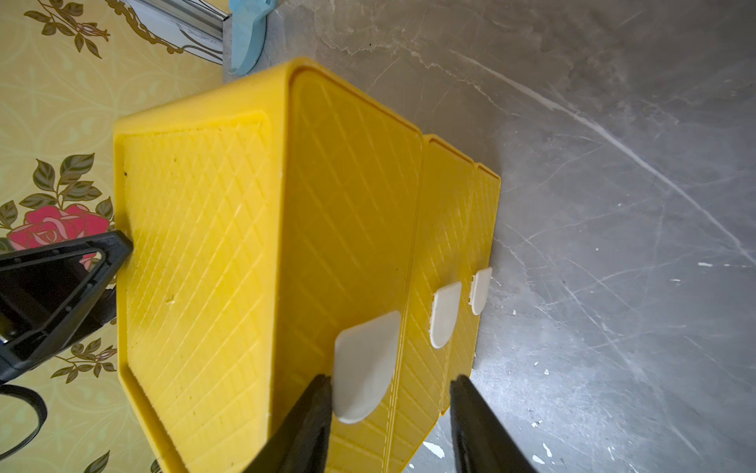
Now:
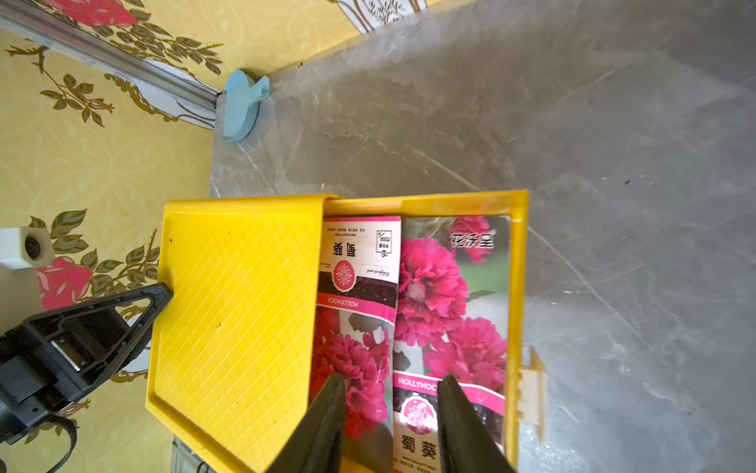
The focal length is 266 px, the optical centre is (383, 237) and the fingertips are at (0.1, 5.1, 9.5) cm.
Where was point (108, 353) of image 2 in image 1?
[48, 320]
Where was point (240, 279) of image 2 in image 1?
[189, 234]
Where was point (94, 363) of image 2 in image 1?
[29, 332]
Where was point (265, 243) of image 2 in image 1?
[213, 175]
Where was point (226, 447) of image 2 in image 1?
[186, 465]
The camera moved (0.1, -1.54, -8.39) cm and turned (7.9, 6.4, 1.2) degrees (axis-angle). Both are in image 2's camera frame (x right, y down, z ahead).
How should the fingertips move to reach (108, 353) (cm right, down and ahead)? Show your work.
Same point in image 1: (48, 320)
Lens distortion: small
Corrected for the turn = (48, 320) rotated by (-7.9, -6.4, -1.2) degrees = (-66, 391)
Disparity in x = -66 - 108 = -174 px
Pixels from centre = -66 - 383 = -449 px
Depth = (focal length * move right - pixels from centre * move ahead) / disparity = (266 * 0.1 - (-449) * (-8.39)) / (-174) = (26.6 - 3767.11) / (-174) = -3740.51 / (-174) = 21.5 cm
Right of the camera ≈ -22.4 cm
Down from the camera ≈ 8.7 cm
From the fingertips = (right, down, depth) - fingertips = (-22.4, 8.7, 21.5) - (0.1, 5.1, 9.5) = (-22.5, 3.6, 12.0) cm
Would closing now pinch that exact spot? no
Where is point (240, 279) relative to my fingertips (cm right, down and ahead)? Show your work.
Same point in image 1: (189, 234)
Lens distortion: small
Corrected for the turn = (189, 234) rotated by (-7.9, -6.4, -1.2) degrees = (137, 277)
Disparity in x = 137 - 240 = -103 px
Pixels from centre = 137 - 383 = -246 px
Depth = (focal length * move right - pixels from centre * move ahead) / disparity = (266 * 0.1 - (-246) * (-8.39)) / (-103) = (26.6 - 2063.94) / (-103) = -2037.34 / (-103) = 19.8 cm
Right of the camera ≈ -10.7 cm
Down from the camera ≈ 2.9 cm
From the fingertips = (right, down, depth) - fingertips = (-10.7, 2.9, 19.8) - (0.1, 5.1, 9.5) = (-10.8, -2.2, 10.3) cm
Would closing now pinch that exact spot? no
